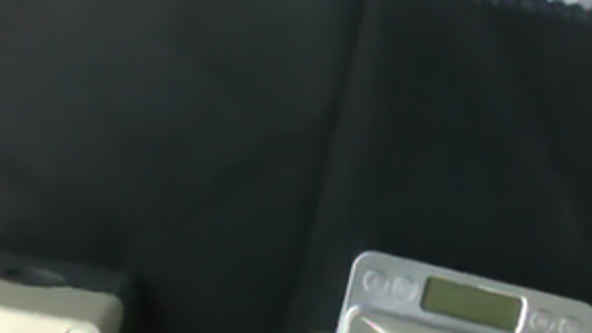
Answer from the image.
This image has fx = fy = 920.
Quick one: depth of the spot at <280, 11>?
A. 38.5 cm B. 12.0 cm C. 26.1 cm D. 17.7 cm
A
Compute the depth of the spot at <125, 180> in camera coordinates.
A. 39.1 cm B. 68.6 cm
A
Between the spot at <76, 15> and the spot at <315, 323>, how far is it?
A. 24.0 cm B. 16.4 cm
B
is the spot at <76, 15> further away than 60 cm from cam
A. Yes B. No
B
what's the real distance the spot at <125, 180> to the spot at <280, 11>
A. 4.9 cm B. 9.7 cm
B
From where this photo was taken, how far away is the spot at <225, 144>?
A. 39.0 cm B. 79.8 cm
A
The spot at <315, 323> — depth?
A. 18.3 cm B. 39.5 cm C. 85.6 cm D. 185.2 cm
B
